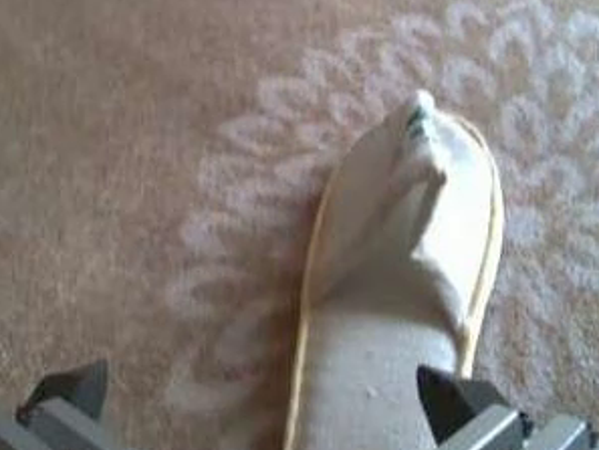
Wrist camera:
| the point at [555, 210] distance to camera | 41.4 centimetres |
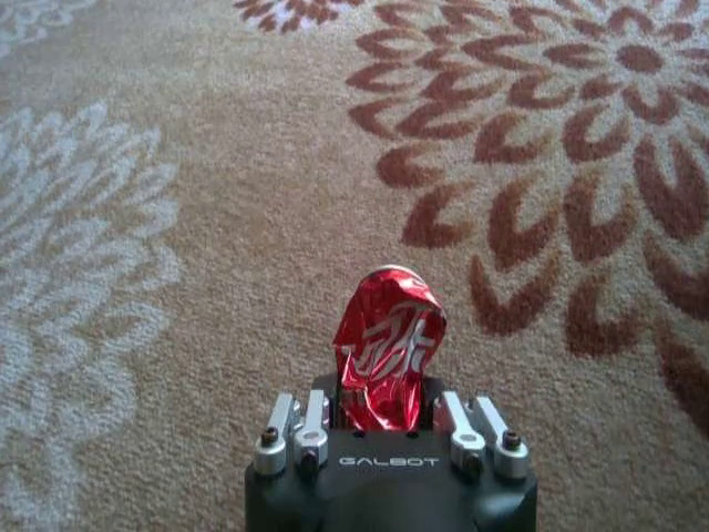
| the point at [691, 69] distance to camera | 33.4 centimetres |
